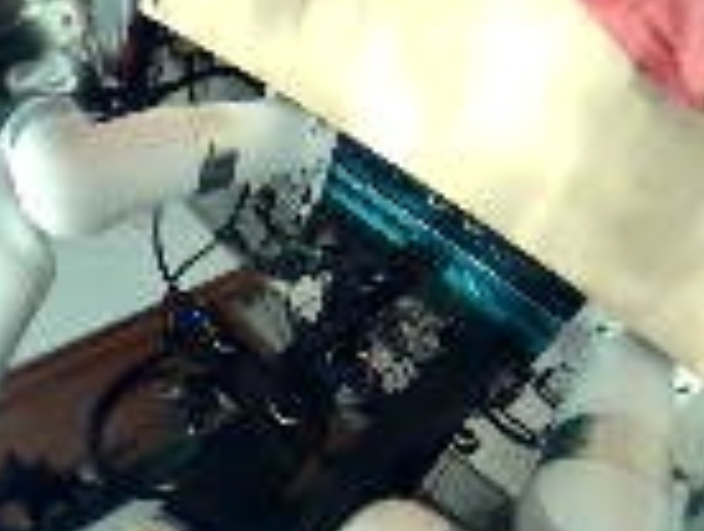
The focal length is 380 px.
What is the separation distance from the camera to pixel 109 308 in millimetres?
1521

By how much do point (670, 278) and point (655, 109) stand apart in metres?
0.123

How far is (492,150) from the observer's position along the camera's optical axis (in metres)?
0.287

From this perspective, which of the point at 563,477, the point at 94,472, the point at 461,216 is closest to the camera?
the point at 563,477

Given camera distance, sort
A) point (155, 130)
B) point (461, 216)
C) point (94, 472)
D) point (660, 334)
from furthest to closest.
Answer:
point (94, 472)
point (461, 216)
point (155, 130)
point (660, 334)

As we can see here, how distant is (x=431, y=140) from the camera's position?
318mm

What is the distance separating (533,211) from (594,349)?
0.137m

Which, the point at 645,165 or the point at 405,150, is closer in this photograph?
the point at 645,165

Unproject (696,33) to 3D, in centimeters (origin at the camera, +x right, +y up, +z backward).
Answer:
(19.1, 12.3, -13.9)

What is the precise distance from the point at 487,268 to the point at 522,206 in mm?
109

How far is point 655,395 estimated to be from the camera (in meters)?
0.230

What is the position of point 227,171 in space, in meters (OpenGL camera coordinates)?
(-0.130, 0.095, -0.380)

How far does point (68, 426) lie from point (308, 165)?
56.21 inches

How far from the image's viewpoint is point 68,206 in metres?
0.265

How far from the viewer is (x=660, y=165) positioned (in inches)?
8.23

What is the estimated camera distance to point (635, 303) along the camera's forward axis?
0.837ft

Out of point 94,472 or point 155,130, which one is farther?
point 94,472

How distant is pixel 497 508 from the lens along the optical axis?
1454 millimetres

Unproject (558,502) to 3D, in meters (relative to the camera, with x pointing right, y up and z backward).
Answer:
(0.114, -0.138, -0.183)

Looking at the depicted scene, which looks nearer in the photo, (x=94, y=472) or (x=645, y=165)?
(x=645, y=165)

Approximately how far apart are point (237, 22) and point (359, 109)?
227 millimetres

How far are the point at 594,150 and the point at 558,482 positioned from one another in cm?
22.0

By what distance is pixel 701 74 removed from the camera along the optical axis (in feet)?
0.474
